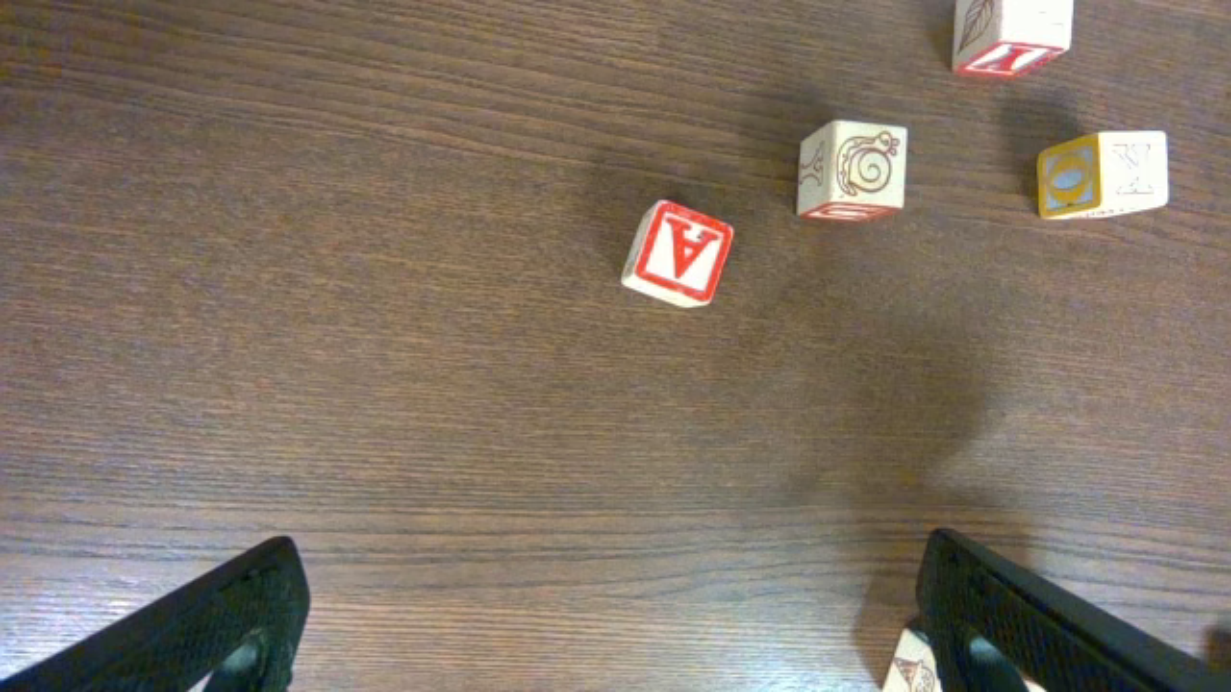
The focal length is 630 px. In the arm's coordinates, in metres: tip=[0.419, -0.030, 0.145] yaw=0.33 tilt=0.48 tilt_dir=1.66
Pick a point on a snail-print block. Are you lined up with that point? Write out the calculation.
Snail-print block: at (853, 154)
Spot straight below the gripper: (562, 436)
Error right in the picture ≈ 0.105 m
Error up in the picture ≈ 0.109 m
Picture right, in the arm's axes = (cos(yaw), sin(yaw)) = (cos(0.33), sin(0.33)) = (0.946, 0.324)
Picture up, in the arm's axes = (-sin(yaw), cos(yaw)) = (-0.324, 0.946)
Move = error right × picture right + error up × picture up = 0.105 × (0.946, 0.324) + 0.109 × (-0.324, 0.946) = (0.064, 0.137) m
Target = tip + move = (0.419, -0.030) + (0.064, 0.137) = (0.483, 0.107) m
Length of the move = √(0.064² + 0.137²) = 0.151 m
Lined up (within 0.02 m)? 0.151 ≥ 0.02, so no
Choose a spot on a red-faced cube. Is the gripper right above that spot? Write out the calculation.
Red-faced cube: at (681, 247)
Spot straight below the gripper: (562, 436)
Error right in the picture ≈ 0.040 m
Error up in the picture ≈ 0.072 m
Picture right, in the arm's axes = (cos(yaw), sin(yaw)) = (cos(0.33), sin(0.33)) = (0.946, 0.324)
Picture up, in the arm's axes = (-sin(yaw), cos(yaw)) = (-0.324, 0.946)
Move = error right × picture right + error up × picture up = 0.040 × (0.946, 0.324) + 0.072 × (-0.324, 0.946) = (0.015, 0.081) m
Target = tip + move = (0.419, -0.030) + (0.015, 0.081) = (0.434, 0.051) m
Length of the move = √(0.015² + 0.081²) = 0.082 m
Lined up (within 0.02 m)? 0.082 ≥ 0.02, so no
